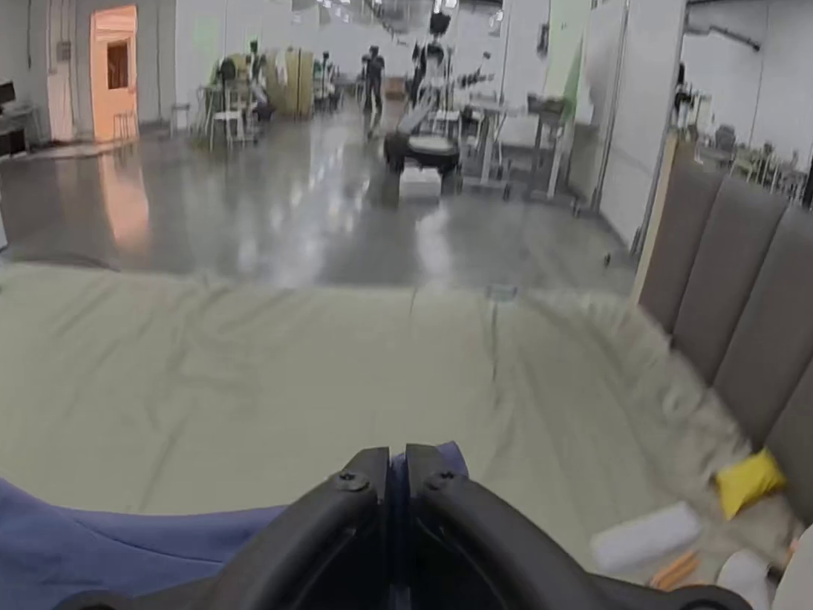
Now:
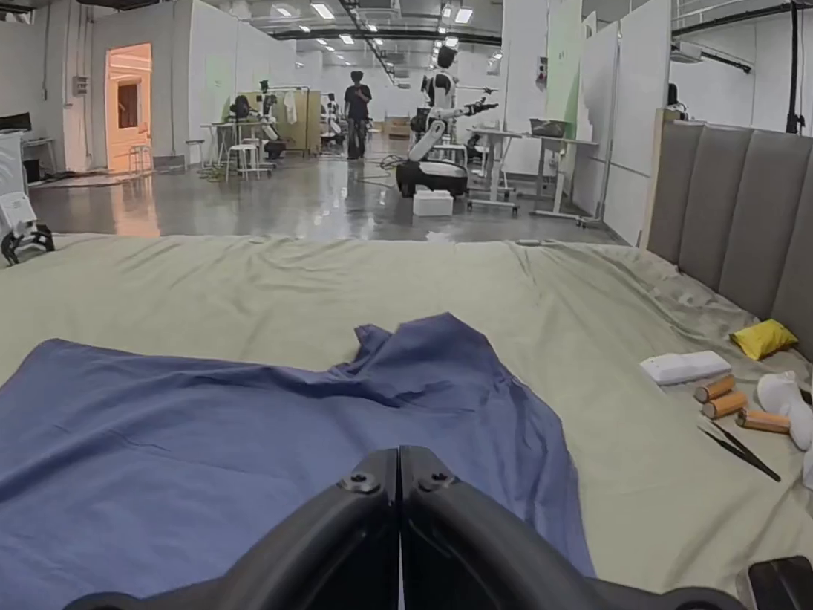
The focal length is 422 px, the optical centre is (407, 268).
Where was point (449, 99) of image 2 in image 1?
[442, 68]
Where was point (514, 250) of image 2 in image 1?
[481, 309]
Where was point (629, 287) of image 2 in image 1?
[608, 380]
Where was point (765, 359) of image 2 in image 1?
[743, 514]
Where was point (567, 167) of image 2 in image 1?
[565, 146]
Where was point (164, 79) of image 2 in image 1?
[150, 42]
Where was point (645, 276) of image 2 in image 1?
[629, 360]
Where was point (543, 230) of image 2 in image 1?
[533, 226]
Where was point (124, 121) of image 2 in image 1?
[113, 82]
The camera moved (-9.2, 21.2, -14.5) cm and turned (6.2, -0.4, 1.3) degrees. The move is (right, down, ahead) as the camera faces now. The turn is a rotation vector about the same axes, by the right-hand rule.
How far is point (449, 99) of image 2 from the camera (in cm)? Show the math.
Same point in image 1: (442, 68)
Lens distortion: too large to triangulate
Depth ≈ 386.6 cm
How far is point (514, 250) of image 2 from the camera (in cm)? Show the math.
Same point in image 1: (481, 309)
Lens distortion: small
Without the rotation = (481, 309) rotated by (-6.2, 0.4, -1.3) degrees = (487, 354)
Shift in y = 354 − 250 = 104 px
Pixels from centre = 354 − 268 = 86 px
Depth = (focal length × move down − pixels from centre × move ahead) / shift = (422 × 21.2 − 86 × (-14.5)) / 104 = (8946.4 − (-1247)) / 104 = 10193.4 / 104 = 98.0 cm
